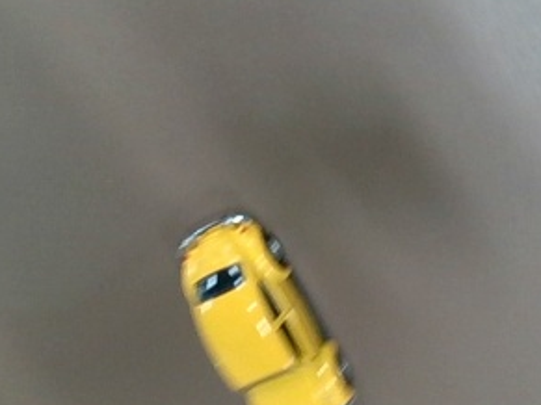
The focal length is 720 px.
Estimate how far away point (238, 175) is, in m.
0.34
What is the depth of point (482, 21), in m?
0.30
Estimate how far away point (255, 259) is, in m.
0.33
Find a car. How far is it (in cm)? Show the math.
Pixel: (264, 339)
Opposite edges: (208, 356), (307, 301)
Size in the image = sqrt((307 - 208)**2 + (356 - 301)**2) = 113 px
Real size ~ 5.2 cm
Distance from the camera = focal length * real size / size in the image = 720 * 5.2 / 113 = 33.1 cm
